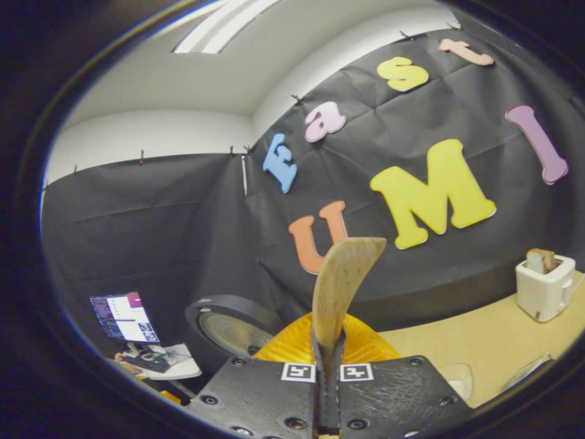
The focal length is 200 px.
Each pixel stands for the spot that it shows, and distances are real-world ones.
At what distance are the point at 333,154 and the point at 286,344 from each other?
85.8 centimetres

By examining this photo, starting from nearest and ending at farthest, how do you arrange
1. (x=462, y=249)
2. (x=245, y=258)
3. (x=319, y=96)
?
(x=462, y=249) < (x=319, y=96) < (x=245, y=258)

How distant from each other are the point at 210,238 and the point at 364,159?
36.67 inches

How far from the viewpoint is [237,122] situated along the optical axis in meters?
1.831

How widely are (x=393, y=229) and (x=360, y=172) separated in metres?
0.280

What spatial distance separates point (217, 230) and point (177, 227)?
0.252 m

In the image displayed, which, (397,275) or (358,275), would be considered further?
(397,275)

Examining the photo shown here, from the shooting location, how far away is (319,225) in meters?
0.894

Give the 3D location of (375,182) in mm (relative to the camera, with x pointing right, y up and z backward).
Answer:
(296, 161, -671)

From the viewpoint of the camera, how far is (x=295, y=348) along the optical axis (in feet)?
0.279

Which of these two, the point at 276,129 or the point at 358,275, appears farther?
the point at 276,129

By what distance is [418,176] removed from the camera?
54.3cm

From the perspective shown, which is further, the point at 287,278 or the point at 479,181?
the point at 287,278

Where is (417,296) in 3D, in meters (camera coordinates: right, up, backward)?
(0.424, -0.294, -0.541)

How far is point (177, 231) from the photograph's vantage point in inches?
40.38

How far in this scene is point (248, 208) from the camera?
1.283 m

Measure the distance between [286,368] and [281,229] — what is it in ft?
3.374

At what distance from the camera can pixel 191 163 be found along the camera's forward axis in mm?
1219

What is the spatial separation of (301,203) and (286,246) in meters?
0.272

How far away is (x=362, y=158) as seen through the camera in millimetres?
714

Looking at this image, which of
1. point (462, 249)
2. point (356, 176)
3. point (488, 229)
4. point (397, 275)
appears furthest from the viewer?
point (356, 176)

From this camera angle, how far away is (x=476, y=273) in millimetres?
395

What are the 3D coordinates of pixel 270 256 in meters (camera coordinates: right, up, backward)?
(-0.124, -0.231, -1.110)
